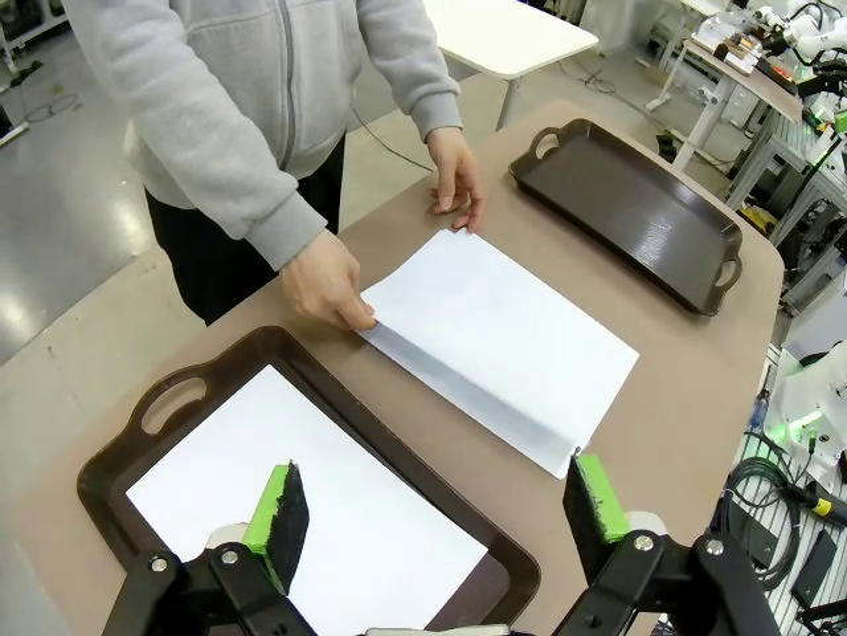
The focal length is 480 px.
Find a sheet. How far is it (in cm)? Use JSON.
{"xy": [471, 323], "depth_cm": 57.0}
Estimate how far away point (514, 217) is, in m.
0.683
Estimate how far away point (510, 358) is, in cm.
55.2
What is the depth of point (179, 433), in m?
0.437
